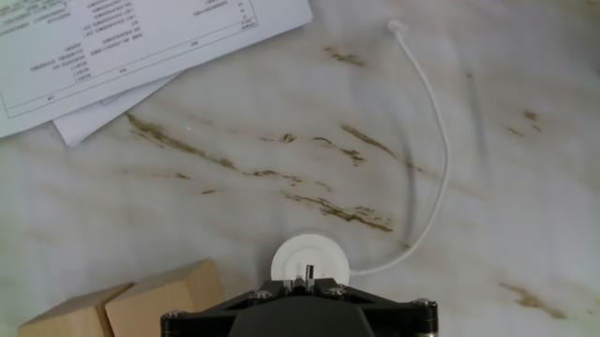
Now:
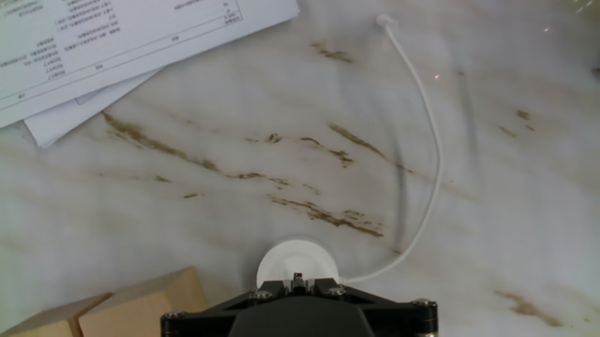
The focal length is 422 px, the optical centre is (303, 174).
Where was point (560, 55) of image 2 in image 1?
[564, 57]
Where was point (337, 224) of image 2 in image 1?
[348, 219]
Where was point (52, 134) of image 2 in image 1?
[79, 133]
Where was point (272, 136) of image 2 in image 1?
[286, 135]
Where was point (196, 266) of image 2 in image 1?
[214, 259]
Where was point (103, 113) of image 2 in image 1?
[126, 114]
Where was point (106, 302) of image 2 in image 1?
[130, 292]
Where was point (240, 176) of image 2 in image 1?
[255, 173]
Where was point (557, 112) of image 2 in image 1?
[561, 113]
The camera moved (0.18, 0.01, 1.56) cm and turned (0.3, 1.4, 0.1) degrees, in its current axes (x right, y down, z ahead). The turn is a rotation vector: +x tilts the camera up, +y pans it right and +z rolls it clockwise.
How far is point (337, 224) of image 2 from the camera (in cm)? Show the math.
Same point in image 1: (348, 219)
Lens distortion: small
Without the rotation = (348, 219) rotated by (-0.3, -1.4, -0.1) degrees = (338, 221)
Disparity in y = 221 - 224 = -3 px, too small to triangulate
Depth by eye: about 32.2 cm
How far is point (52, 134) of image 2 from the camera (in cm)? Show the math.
Same point in image 1: (79, 133)
Lens distortion: small
Without the rotation = (79, 133) rotated by (-0.3, -1.4, -0.1) degrees = (66, 135)
Disparity in x = 66 - 52 = 14 px
Pixels from centre = 66 - 303 = -237 px
Depth = (focal length * move right - pixels from centre * move ahead) / disparity = (422 * 0.18 - (-237) * 1.56) / 14 = (75.96 - (-369.72)) / 14 = 445.68 / 14 = 31.8 cm
